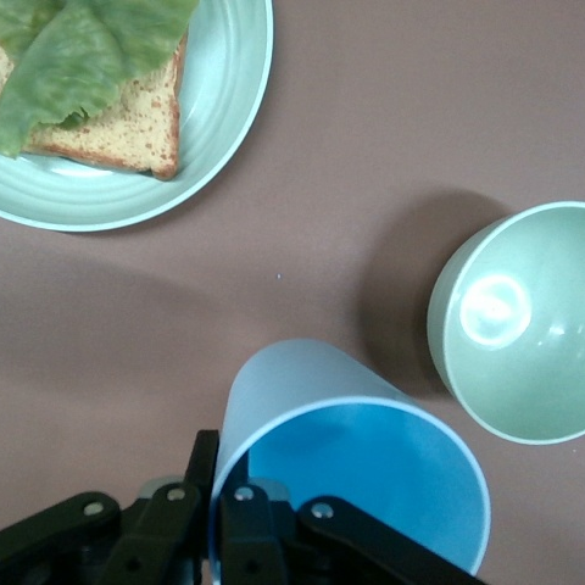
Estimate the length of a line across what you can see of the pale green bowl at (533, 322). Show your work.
Real span ≈ 13.1 cm
Edges: (532, 209), (532, 443)
Span in the image = 443 − 209 = 234 px
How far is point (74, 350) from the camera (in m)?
0.27
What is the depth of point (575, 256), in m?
0.28
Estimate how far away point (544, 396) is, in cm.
28.6
